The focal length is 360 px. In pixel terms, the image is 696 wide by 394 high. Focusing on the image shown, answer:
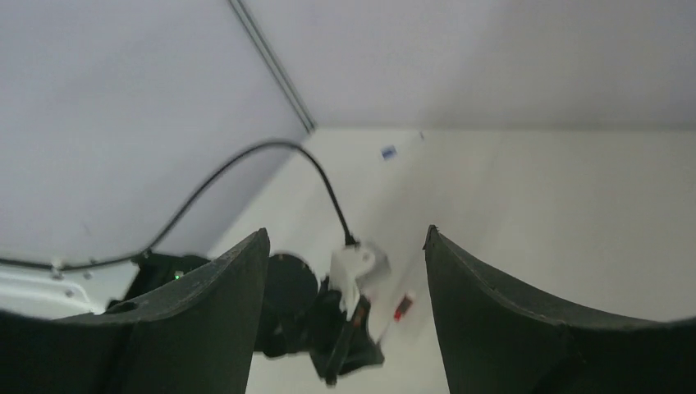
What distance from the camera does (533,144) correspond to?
0.665 m

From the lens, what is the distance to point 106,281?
0.306 meters

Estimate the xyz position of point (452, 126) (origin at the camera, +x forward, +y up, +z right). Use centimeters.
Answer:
(80.4, 16.0, 23.1)

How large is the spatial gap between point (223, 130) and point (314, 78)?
0.278 meters

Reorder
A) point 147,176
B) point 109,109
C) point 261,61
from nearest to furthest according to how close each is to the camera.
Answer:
1. point 109,109
2. point 147,176
3. point 261,61

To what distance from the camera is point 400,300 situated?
0.557 m

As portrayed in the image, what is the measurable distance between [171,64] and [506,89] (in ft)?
2.394

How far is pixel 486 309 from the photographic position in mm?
83

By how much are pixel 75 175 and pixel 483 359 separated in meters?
0.856

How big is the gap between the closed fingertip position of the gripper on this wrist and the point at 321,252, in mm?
565

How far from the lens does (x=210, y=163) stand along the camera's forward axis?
910 millimetres

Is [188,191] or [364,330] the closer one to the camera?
[364,330]

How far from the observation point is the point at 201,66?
0.858 metres

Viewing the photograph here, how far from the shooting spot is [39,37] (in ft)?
2.083

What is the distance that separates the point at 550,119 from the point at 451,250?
67.7cm

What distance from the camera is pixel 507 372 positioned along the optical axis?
71mm

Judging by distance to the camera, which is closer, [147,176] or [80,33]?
[80,33]

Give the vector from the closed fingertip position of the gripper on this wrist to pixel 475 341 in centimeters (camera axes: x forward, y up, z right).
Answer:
(-6.0, -2.0, 3.3)

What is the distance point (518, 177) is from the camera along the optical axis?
2.048ft

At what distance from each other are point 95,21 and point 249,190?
0.504 metres

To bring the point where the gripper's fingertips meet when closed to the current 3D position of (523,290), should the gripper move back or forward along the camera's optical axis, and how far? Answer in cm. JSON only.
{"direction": "back", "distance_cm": 6.4}

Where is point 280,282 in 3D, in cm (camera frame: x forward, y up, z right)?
(29.5, -7.1, -5.9)

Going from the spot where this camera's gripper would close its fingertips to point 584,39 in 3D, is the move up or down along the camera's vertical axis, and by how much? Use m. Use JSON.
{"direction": "up", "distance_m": 0.264}

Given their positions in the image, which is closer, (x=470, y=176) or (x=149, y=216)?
(x=470, y=176)

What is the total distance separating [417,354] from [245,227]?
0.539 meters

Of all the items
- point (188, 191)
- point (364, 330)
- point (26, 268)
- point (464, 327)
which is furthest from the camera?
point (188, 191)

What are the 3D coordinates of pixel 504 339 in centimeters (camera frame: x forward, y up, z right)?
(7.3, -2.9, 3.2)
